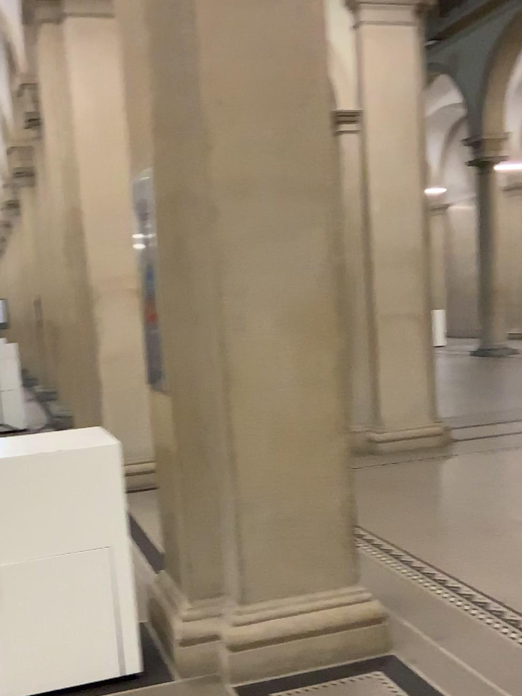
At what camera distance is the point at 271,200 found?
3.45m

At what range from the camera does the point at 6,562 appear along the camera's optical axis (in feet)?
10.7

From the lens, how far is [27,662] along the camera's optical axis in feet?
10.9

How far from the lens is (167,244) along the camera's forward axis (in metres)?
3.48

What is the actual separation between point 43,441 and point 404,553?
2283mm

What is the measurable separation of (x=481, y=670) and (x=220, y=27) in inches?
107

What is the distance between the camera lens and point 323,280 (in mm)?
3510

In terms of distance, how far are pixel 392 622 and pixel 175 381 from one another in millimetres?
1497

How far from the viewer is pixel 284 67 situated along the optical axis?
345 centimetres

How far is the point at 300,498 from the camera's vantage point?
3.53m

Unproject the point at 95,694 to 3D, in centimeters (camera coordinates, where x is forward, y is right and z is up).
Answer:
(332, -66, -138)

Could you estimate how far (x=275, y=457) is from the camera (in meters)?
3.49

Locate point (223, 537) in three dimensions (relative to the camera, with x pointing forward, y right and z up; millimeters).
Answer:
(3524, -156, -793)

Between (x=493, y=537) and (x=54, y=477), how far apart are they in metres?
2.73

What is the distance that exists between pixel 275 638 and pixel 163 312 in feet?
4.69

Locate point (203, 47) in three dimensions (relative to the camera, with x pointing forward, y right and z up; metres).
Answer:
(3.36, -0.22, 1.15)

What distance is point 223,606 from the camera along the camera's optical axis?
3.51 m
